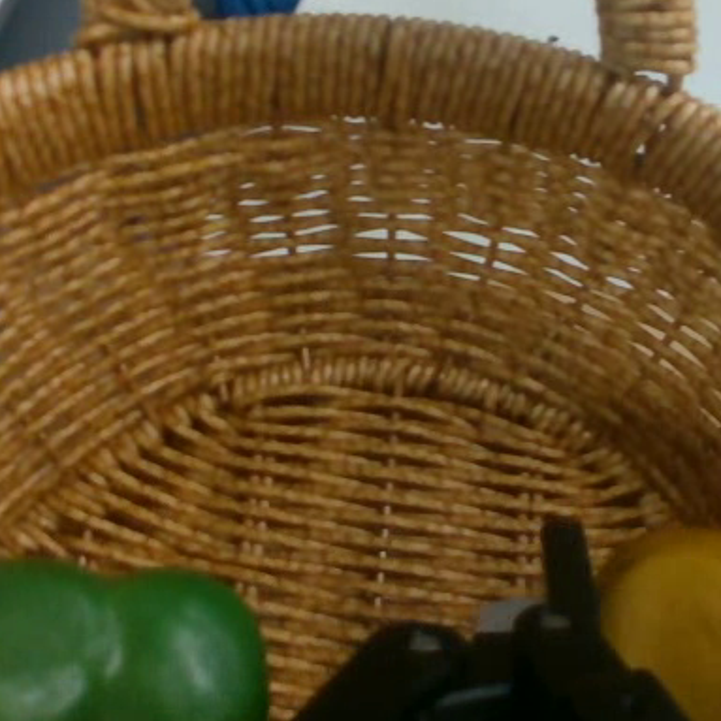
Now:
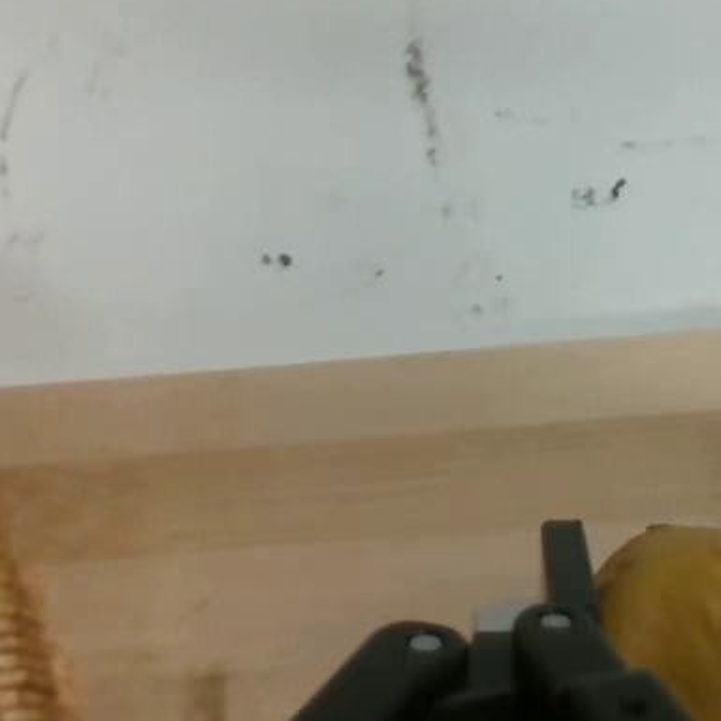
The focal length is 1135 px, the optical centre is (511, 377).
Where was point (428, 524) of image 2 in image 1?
out of view
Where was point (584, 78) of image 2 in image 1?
out of view
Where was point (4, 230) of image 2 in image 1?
hidden
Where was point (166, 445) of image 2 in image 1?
out of view
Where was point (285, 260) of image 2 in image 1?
out of view
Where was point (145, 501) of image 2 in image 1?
out of view
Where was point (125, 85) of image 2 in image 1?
out of view
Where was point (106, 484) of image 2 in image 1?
out of view
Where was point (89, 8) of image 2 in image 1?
out of view
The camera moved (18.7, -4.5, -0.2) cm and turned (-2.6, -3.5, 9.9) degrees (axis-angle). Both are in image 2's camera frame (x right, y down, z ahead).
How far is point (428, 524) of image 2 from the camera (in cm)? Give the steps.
Same point in image 1: out of view, so can't triangulate
Depth by eye ≈ 26.2 cm
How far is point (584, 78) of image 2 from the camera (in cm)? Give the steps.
Same point in image 1: out of view, so can't triangulate
Depth by eye ≈ 31.1 cm
